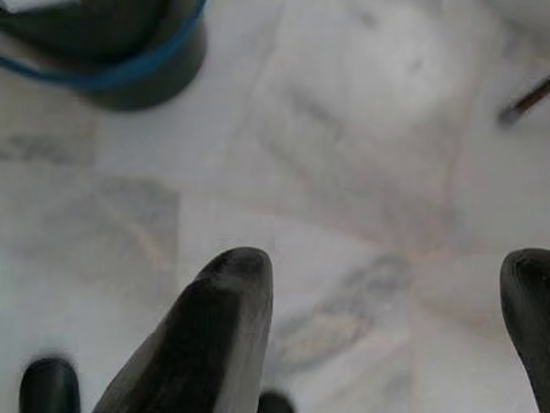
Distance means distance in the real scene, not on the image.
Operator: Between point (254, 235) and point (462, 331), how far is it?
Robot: Straight line: 31.1 cm.
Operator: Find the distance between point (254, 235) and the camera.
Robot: Around 70.3 cm.
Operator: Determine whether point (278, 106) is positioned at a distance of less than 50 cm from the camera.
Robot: No.
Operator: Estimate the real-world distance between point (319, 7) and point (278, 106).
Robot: Looks like 16.3 cm.
